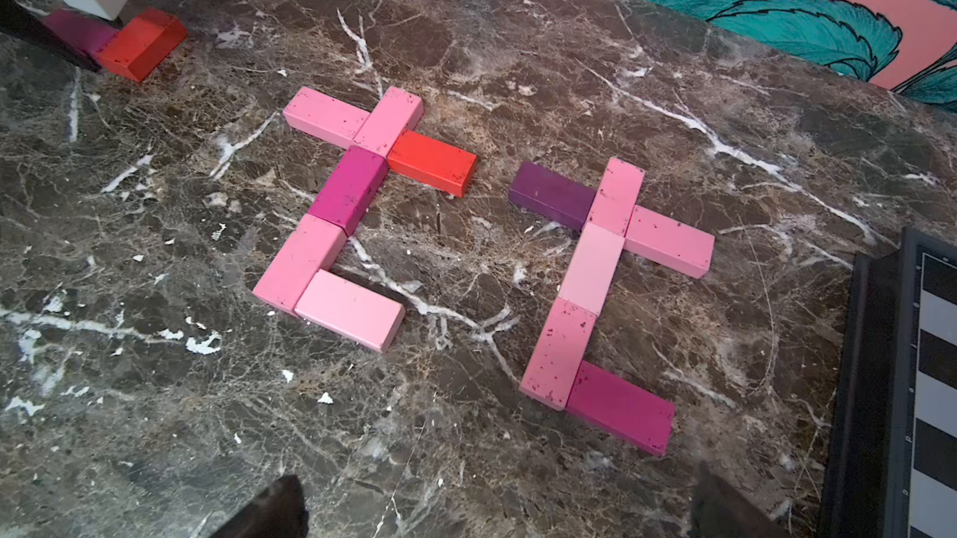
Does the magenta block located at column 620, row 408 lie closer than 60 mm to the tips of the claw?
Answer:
nope
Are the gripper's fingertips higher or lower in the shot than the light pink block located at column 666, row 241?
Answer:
lower
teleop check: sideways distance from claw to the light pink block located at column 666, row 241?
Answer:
0.119 m right
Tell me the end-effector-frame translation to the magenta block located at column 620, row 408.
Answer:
0.073 m right, 0.081 m down and 0.109 m forward
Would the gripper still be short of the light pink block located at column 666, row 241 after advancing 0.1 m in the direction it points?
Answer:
yep
